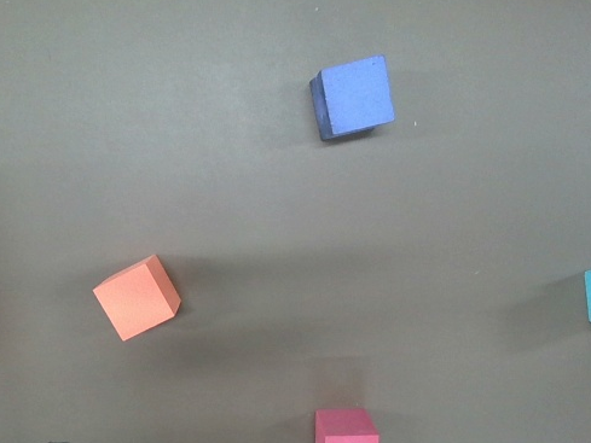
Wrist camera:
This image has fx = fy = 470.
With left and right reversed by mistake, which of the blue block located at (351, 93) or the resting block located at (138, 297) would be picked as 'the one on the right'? the resting block
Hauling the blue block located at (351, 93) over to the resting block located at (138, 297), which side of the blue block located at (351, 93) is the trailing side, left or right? right
